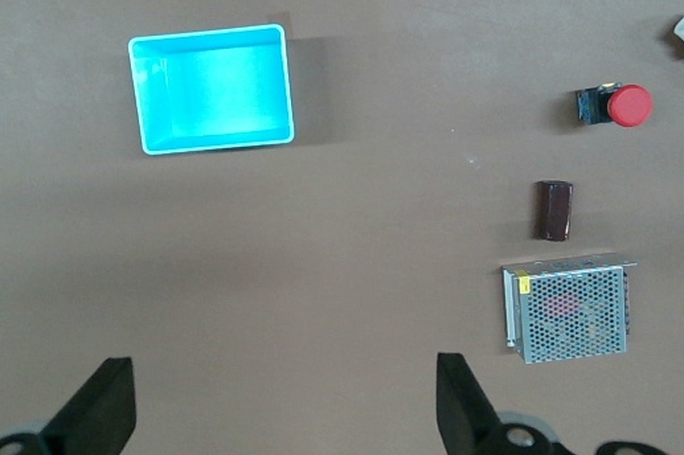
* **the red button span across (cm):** 3.9
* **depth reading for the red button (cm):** 46.2
